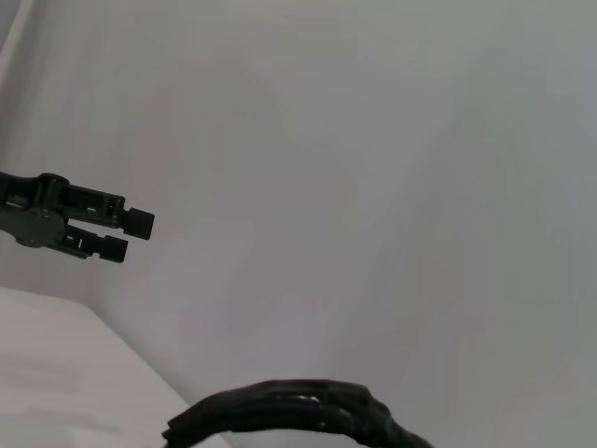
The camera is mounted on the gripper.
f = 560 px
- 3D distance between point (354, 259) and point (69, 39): 0.688 meters
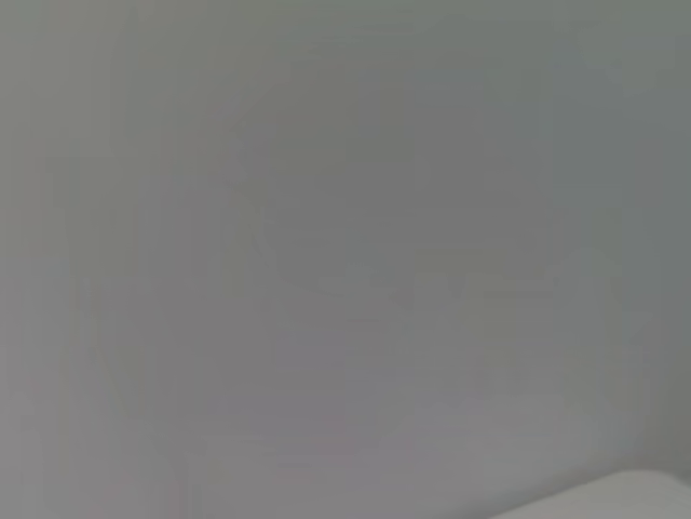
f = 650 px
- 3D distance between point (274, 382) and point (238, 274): 0.071 meters
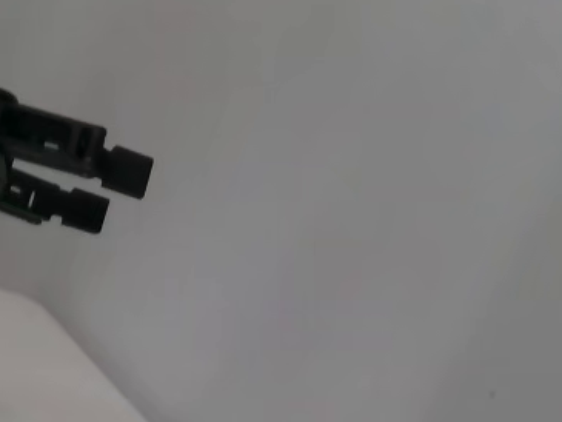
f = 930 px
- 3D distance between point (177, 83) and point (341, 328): 0.271 meters
